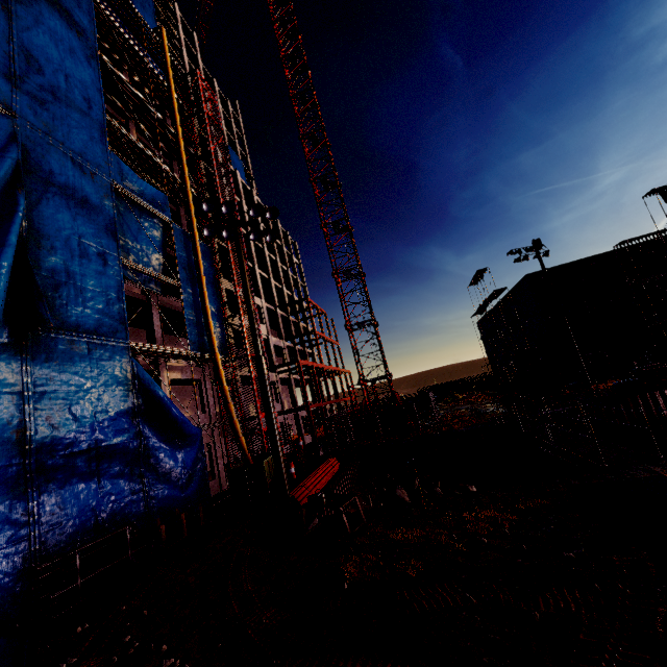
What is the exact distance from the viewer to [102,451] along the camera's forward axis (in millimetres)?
11758

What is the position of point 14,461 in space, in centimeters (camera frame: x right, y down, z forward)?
(-882, 353, 921)

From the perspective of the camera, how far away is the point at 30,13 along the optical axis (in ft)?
45.4

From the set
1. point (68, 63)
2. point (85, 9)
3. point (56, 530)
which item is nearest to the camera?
point (56, 530)

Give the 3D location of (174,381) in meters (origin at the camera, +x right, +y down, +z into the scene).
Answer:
(-11.04, 3.36, 23.16)

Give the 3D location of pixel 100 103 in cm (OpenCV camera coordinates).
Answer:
(-1150, -1135, 1647)

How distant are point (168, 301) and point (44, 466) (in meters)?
18.7

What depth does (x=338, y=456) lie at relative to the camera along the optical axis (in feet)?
75.1

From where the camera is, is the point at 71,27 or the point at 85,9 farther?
the point at 85,9

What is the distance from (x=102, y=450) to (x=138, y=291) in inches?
599

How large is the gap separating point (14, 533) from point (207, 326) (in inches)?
484

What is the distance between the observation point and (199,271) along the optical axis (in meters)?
20.4

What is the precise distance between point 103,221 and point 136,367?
21.7ft

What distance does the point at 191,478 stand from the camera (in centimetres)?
1541

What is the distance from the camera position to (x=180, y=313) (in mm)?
21906

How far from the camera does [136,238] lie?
56.0ft

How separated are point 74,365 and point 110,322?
2.50 meters

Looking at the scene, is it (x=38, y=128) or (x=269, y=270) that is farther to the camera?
(x=269, y=270)

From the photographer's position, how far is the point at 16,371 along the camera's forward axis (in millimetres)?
9844

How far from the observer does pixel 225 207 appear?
39.4 ft

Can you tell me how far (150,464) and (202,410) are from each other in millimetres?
7607

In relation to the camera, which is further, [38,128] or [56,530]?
[38,128]

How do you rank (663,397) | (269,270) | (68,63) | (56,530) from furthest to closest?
(269,270) > (663,397) > (68,63) > (56,530)
